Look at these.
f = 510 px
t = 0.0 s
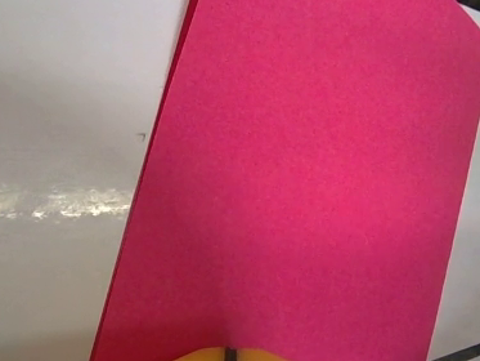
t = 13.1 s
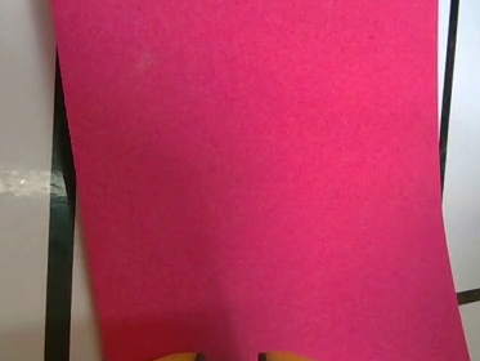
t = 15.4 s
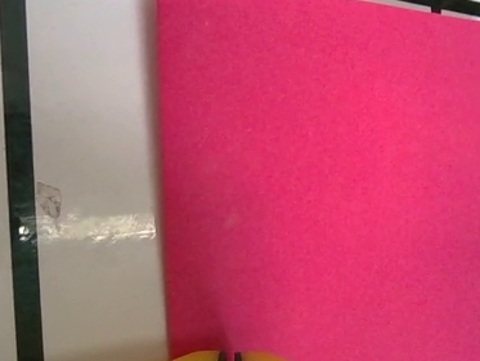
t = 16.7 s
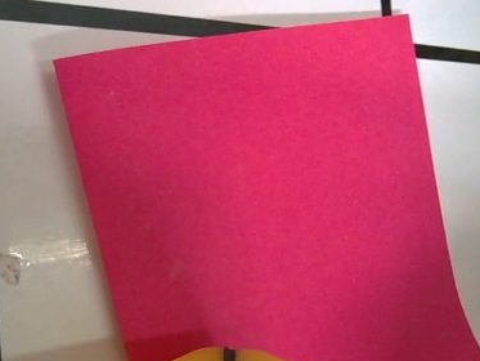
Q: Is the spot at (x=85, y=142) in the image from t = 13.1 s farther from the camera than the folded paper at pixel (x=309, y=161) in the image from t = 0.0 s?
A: No
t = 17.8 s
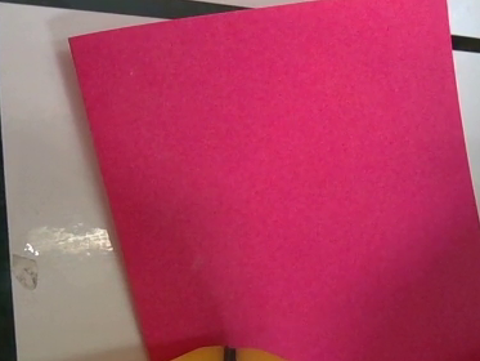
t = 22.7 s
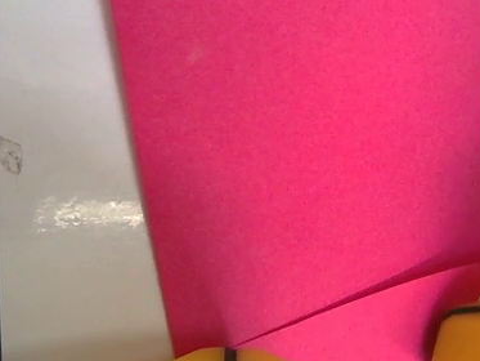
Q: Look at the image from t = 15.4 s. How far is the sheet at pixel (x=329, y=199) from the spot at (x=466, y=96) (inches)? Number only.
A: 2.1
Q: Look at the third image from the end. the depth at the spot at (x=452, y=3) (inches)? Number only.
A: 5.9
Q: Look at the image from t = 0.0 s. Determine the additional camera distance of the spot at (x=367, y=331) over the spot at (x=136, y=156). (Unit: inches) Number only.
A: 1.6
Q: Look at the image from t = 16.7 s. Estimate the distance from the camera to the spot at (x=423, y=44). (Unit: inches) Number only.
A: 5.6
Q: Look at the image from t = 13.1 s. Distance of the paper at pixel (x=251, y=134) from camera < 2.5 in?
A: No
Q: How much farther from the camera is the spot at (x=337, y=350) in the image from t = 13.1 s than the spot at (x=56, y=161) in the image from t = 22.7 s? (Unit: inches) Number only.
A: 1.4
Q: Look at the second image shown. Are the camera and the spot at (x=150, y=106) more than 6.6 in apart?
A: No
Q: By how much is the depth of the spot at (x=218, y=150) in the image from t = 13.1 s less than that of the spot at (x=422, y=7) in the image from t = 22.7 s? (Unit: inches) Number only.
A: 1.0
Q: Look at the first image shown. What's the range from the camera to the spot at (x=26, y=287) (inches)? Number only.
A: 2.8
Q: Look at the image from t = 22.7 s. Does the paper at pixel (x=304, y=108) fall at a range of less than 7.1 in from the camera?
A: Yes
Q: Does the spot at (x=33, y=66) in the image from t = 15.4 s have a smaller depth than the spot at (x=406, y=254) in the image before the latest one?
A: Yes
